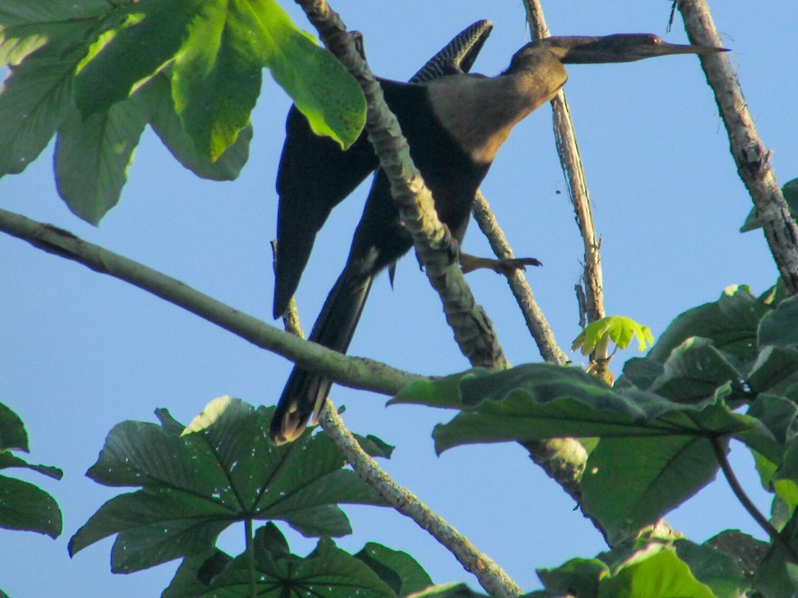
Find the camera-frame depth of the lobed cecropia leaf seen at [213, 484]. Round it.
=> 191 cm
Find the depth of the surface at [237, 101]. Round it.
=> 146 cm
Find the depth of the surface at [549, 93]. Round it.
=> 268 cm
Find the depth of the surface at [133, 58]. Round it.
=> 143 cm
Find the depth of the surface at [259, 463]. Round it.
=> 192 cm
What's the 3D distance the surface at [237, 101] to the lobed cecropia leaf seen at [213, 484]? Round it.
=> 63 cm
